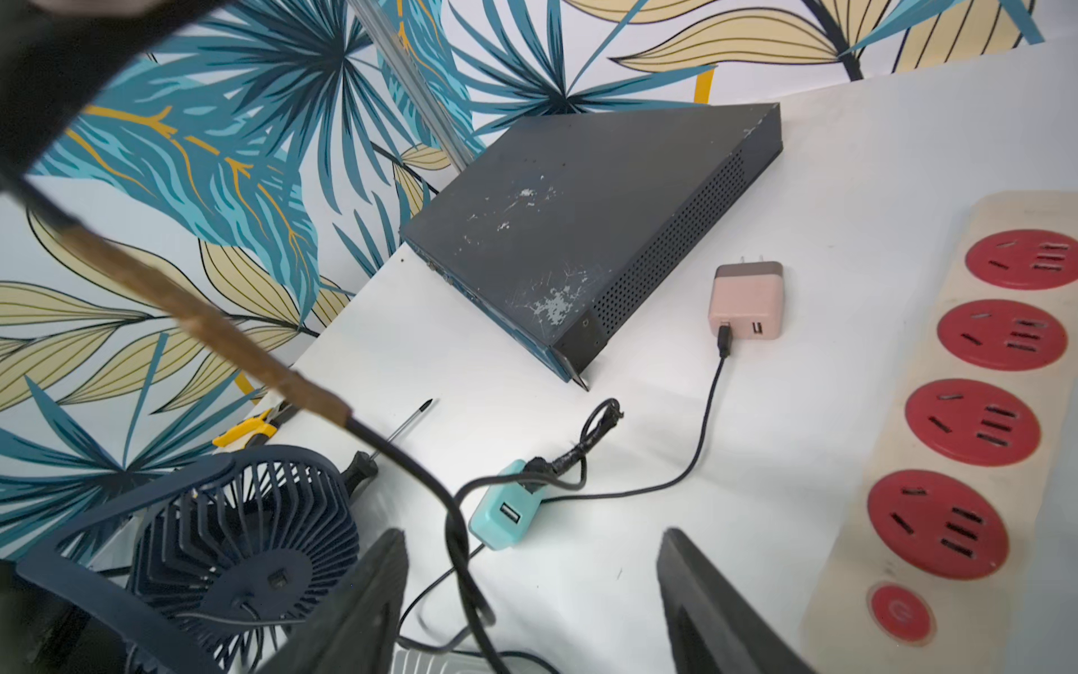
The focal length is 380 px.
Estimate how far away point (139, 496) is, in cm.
22.9
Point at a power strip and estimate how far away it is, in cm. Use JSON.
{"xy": [915, 597], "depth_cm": 13.6}
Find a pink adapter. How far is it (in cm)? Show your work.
Location: (747, 291)
Endpoints: (746, 263), (746, 338)
Size in pixels = 338 − 263 = 75 px
Actual size ≈ 4.9 cm
Depth = focal length × actual size ÷ size in pixels = 380 × 4.9 ÷ 75 = 24.8 cm
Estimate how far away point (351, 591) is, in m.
0.07
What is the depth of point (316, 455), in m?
0.30
